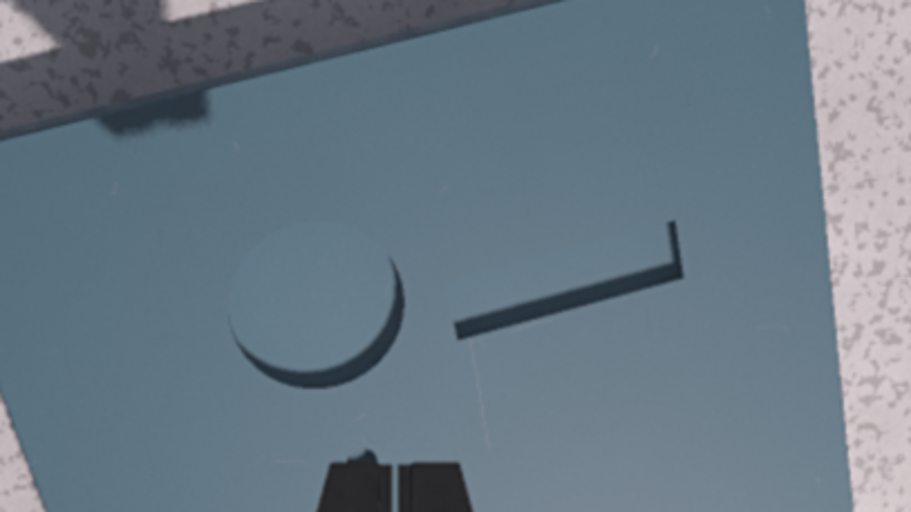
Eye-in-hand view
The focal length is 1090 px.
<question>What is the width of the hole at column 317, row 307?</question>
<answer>around 1.4 inches</answer>
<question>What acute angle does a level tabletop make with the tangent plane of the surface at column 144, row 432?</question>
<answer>around 0 degrees</answer>
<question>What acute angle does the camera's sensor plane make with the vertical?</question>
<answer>around 70 degrees</answer>
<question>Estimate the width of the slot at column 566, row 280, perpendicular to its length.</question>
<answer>around 0.5 inches</answer>
